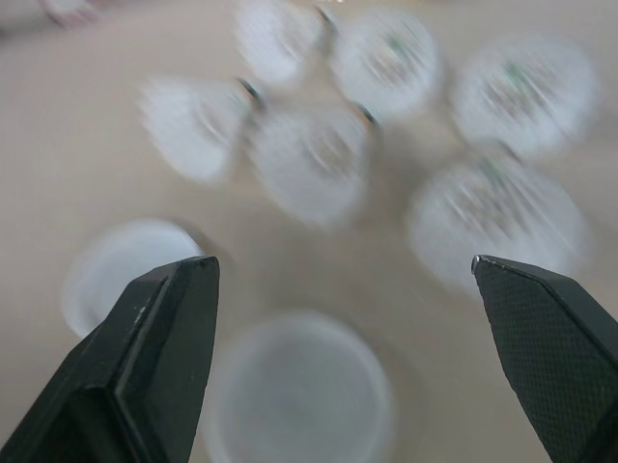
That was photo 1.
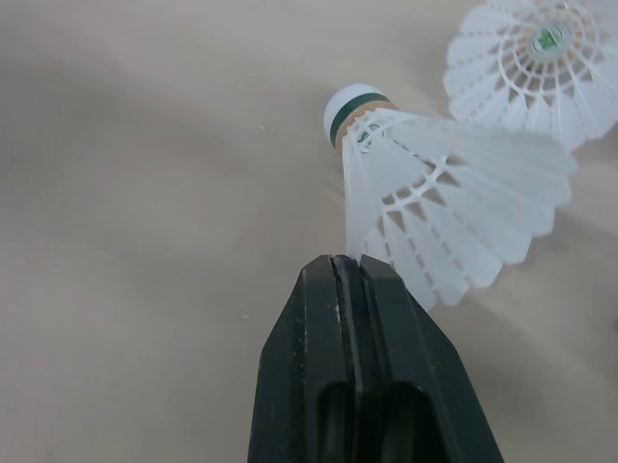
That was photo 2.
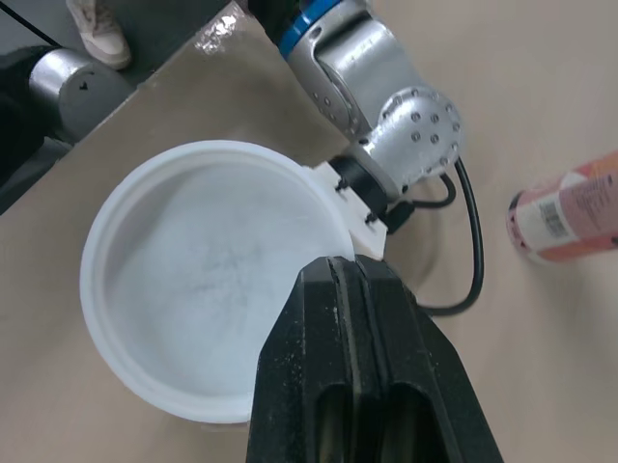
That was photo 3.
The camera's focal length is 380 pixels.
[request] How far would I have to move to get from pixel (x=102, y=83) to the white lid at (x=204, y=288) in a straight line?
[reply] 331 millimeters.
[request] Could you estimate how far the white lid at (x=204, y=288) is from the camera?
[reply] 109 millimeters.
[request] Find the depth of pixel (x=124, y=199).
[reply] 93 millimeters.
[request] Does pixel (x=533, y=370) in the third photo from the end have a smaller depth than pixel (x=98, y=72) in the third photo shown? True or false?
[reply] True.
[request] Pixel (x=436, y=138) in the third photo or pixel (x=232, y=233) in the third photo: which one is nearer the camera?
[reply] Pixel (x=232, y=233) in the third photo.
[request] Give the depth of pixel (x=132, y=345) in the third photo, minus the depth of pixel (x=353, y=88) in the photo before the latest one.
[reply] -54 millimeters.
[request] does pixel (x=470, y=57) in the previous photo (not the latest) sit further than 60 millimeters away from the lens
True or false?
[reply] True.
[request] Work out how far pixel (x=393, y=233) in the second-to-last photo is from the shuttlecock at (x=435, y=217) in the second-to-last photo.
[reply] 15 millimeters.
